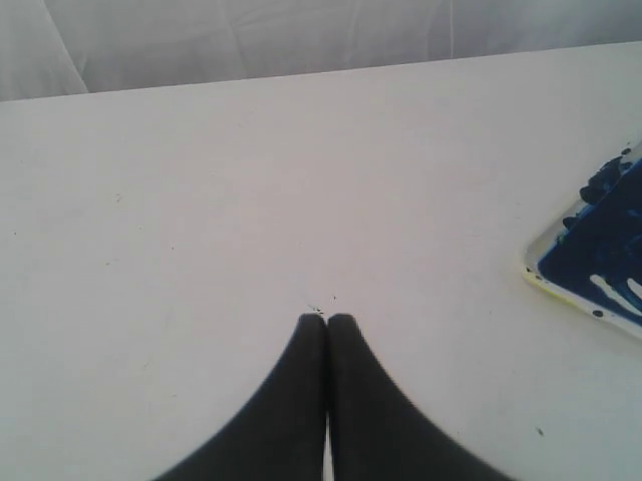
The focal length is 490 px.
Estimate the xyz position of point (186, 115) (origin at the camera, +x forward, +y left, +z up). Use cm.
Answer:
(64.4, 17.4, 13.3)

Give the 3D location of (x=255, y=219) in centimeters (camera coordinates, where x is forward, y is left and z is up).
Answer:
(43.5, 5.7, -0.2)

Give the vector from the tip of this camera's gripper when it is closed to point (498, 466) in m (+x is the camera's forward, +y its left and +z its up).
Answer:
(0.124, -0.086, -0.090)

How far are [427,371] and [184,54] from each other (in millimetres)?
648

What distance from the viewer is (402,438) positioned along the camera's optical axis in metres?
0.068

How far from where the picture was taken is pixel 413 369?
0.293 meters

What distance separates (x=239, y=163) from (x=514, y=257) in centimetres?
29.1

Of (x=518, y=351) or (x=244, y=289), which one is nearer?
(x=518, y=351)

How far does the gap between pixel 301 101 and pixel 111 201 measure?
0.272m

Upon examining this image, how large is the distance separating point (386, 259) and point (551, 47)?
1.764ft

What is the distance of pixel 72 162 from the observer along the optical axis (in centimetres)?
56.9

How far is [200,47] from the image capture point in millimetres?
758

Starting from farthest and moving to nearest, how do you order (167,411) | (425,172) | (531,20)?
(531,20) > (425,172) > (167,411)

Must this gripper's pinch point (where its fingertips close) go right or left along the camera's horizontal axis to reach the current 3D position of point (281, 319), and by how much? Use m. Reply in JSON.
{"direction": "left", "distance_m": 0.028}

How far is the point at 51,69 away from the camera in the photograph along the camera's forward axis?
788mm

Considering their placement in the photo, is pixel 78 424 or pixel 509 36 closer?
pixel 78 424

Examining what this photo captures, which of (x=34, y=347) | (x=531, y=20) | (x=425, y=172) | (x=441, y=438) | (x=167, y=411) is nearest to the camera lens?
(x=441, y=438)

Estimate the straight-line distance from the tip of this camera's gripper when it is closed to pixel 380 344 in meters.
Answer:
0.199

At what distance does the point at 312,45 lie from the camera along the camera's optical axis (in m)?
0.750

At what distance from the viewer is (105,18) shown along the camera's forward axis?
28.93 inches

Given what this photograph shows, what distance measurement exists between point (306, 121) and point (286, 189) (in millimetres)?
149

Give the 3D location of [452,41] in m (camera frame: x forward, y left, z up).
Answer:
(0.735, -0.197, 0.261)

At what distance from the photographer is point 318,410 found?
0.078 m

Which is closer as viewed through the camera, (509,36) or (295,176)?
(295,176)

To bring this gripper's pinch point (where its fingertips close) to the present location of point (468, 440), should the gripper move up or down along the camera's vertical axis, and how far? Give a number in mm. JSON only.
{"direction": "down", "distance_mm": 82}

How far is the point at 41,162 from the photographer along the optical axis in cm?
57.8

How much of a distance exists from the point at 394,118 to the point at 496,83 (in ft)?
0.479
